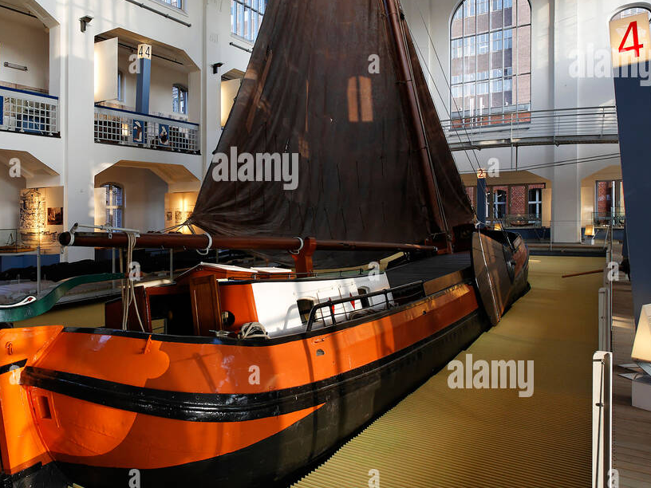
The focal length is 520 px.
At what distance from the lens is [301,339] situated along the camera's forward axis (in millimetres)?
2891

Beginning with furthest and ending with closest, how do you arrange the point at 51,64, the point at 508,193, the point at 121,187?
1. the point at 508,193
2. the point at 121,187
3. the point at 51,64

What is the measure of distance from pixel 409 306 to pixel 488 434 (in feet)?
3.18

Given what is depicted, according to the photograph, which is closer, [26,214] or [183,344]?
[183,344]

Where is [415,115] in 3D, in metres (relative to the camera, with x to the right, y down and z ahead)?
(0.91, -1.35, 5.49)

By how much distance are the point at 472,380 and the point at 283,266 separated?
2011 mm

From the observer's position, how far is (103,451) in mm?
2407

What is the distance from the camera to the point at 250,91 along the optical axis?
14.2ft

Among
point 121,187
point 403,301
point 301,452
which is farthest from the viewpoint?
point 121,187

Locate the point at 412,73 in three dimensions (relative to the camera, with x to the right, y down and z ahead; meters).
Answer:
(0.98, -1.97, 6.02)

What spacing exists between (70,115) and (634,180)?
10.2 metres

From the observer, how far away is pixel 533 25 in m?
18.4

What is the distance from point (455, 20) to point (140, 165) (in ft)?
43.8

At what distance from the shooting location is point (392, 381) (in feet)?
12.4

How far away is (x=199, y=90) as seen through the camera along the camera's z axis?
558 inches

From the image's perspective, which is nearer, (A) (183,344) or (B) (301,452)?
(A) (183,344)

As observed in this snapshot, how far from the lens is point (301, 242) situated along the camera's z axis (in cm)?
366

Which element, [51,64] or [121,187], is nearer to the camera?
[51,64]

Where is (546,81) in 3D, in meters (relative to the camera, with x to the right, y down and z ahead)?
(7.37, -5.56, 18.40)

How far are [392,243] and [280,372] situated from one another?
8.88ft

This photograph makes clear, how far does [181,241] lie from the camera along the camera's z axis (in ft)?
9.49

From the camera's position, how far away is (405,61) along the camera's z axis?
5.55 meters

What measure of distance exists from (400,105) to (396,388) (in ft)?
10.1
